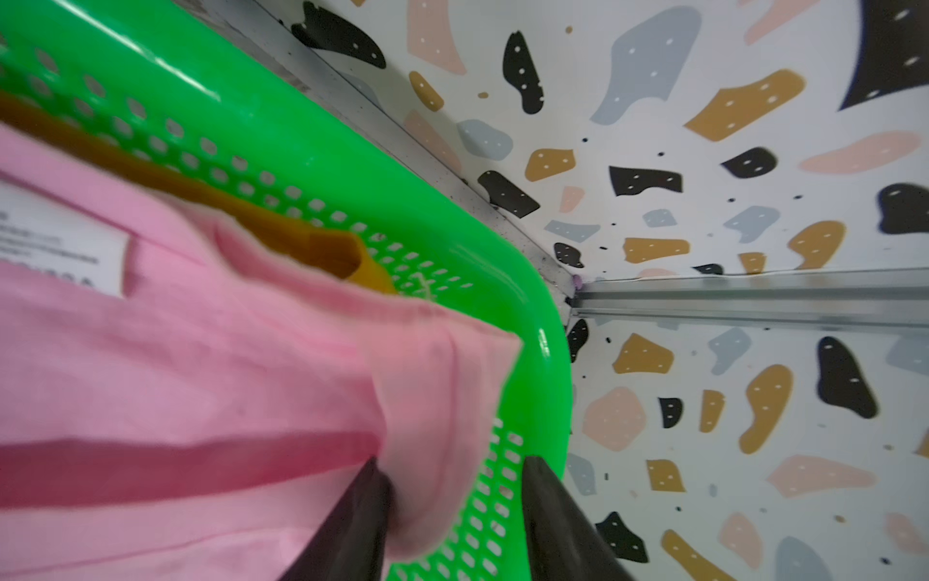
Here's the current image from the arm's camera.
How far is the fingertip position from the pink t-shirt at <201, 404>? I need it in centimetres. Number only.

7.7

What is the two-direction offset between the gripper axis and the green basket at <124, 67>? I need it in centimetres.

left by 7.3, up by 9.6

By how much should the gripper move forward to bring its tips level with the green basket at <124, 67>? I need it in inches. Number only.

0.8

